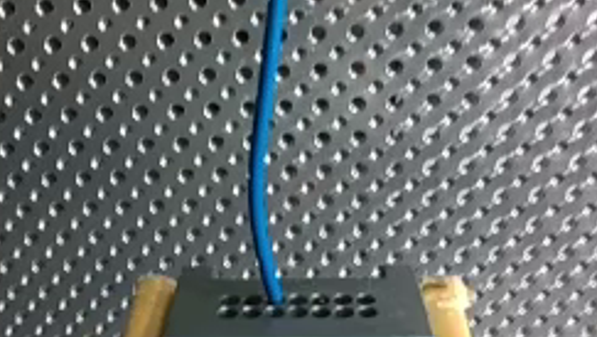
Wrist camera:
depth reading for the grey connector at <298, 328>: 111 millimetres.
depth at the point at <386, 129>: 409 millimetres.
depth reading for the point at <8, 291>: 467 millimetres.
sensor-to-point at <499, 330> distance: 466 millimetres.
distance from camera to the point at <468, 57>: 391 millimetres.
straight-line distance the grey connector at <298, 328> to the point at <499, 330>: 386 millimetres.
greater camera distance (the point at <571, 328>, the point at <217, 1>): The point at <571, 328>.
